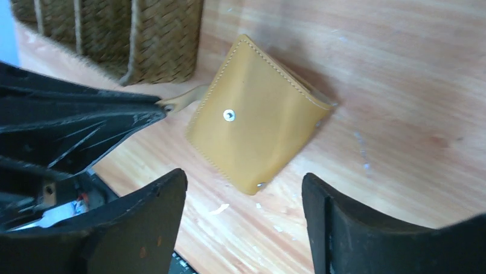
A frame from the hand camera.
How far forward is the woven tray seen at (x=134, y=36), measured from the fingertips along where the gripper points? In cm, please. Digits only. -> 9.1
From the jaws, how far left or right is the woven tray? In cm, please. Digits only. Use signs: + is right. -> -7.8
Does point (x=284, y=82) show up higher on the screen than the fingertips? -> yes
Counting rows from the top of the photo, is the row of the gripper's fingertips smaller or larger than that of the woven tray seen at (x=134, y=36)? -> larger
